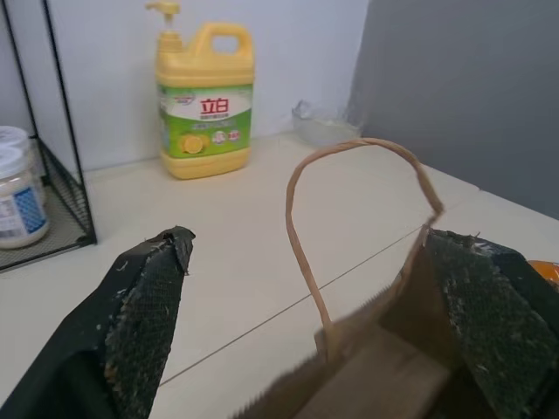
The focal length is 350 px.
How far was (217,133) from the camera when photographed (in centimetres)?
55.3

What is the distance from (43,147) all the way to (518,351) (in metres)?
0.577

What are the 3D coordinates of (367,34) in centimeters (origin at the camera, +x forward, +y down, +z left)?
(79.4, -41.1, -20.8)

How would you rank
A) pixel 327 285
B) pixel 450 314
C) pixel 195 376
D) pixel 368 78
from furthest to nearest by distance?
pixel 368 78 > pixel 327 285 > pixel 195 376 > pixel 450 314

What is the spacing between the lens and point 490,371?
7.1cm

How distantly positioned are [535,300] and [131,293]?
0.250 ft

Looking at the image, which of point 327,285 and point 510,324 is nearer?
point 510,324

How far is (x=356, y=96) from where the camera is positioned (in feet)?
2.845

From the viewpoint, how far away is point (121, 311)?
62 millimetres

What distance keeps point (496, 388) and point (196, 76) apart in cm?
50.8

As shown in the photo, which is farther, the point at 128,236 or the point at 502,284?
the point at 128,236

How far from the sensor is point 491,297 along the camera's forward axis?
0.072 m

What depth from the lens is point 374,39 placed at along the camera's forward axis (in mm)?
785

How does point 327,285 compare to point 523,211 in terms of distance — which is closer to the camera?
point 327,285

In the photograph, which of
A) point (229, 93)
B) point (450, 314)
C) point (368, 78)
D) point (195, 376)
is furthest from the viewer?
point (368, 78)

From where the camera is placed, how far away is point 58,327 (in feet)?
0.197

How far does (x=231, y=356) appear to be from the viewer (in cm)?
29.7

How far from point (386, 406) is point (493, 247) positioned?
0.764 ft

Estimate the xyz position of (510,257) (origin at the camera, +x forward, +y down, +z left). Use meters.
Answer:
(0.073, 0.010, -0.050)

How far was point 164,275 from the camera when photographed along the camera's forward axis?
0.081 meters

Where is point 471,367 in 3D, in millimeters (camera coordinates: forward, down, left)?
(77, 36, -44)

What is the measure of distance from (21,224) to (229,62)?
34.8 cm
